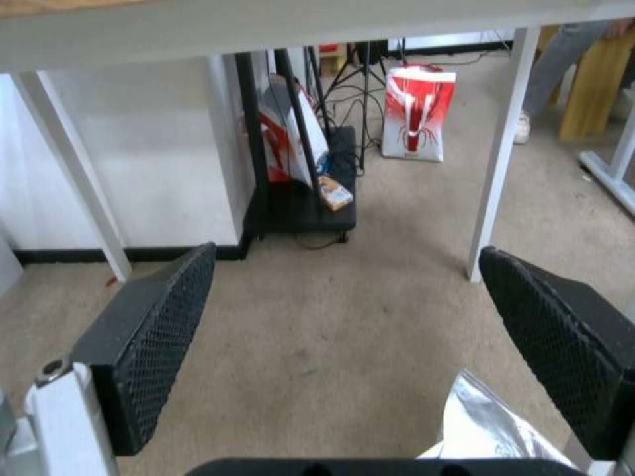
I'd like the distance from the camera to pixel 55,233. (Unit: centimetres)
About 118.1 centimetres
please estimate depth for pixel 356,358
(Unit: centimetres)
About 86.2 centimetres
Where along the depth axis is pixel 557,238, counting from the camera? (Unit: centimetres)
About 110.1 centimetres
